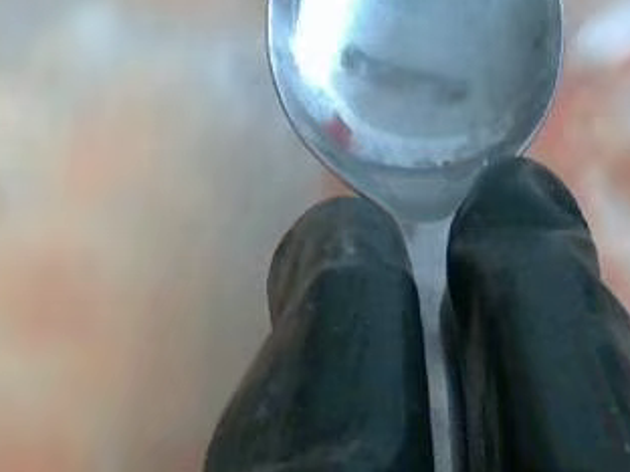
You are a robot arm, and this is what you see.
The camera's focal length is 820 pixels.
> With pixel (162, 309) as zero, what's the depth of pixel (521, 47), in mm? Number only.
-30
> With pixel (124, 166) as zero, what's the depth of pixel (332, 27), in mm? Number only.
-57
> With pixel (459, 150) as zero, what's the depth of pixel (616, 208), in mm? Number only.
49
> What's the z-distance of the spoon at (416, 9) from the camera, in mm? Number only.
113
